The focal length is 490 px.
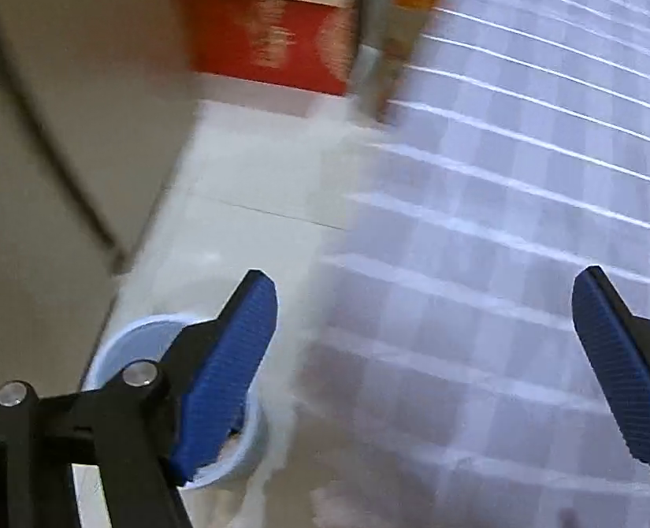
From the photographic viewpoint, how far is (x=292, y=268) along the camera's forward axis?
99.9cm

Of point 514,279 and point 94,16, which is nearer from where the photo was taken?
point 514,279

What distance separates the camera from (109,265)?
912 millimetres

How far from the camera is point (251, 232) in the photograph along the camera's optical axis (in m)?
1.039

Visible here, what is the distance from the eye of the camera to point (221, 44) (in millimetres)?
1132

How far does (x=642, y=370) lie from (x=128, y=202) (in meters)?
0.971

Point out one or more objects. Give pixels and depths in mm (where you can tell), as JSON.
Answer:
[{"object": "light-blue round bin", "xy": [135, 350]}, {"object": "table", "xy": [540, 136], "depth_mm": 235}]

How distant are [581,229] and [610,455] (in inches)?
4.28

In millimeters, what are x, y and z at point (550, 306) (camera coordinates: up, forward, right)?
(-21, 192, 94)

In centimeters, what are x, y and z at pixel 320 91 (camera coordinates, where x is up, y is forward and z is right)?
(44.3, 121.0, -2.0)

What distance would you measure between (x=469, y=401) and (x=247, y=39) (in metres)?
1.128

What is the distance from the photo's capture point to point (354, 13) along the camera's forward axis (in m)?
1.017

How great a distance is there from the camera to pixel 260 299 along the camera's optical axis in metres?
0.111

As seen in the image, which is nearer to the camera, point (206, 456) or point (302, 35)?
point (206, 456)

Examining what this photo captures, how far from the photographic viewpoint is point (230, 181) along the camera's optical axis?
109.8cm

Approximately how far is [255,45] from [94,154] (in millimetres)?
550

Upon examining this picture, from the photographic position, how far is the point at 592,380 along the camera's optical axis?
0.175m

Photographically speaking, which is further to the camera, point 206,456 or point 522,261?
point 522,261
